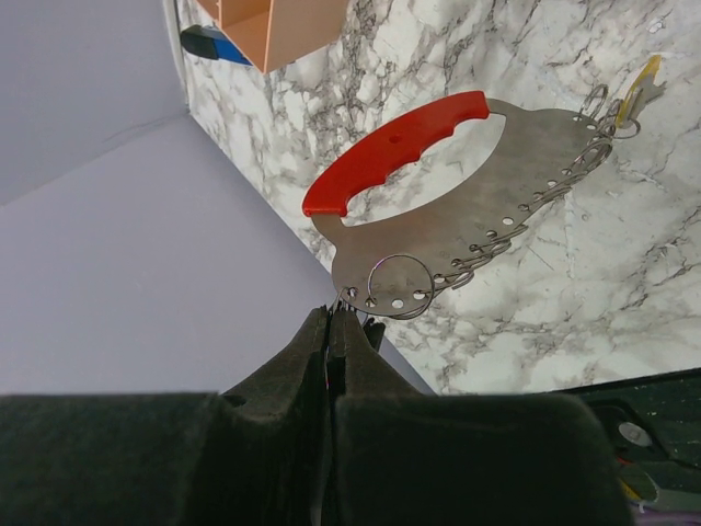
The distance between the lens and the spot at pixel <102, 214> is 739 mm.
The distance between the lens and the spot at pixel <115, 259> is 718 mm.
The distance between the lens and the spot at pixel <496, 65> is 308 mm.
The distance between the lens and the spot at pixel <414, 344> is 675 mm.
The distance between the lens and the spot at pixel <144, 230> is 746 mm.
The distance between the lens and the spot at pixel <211, 77> is 649 mm.
Taking depth into account, the spot at pixel <102, 214> and the spot at pixel <211, 77> are 308 mm apart.
Measured point to point, the spot at pixel <115, 259> and the spot at pixel <496, 65> are 661 mm apart.
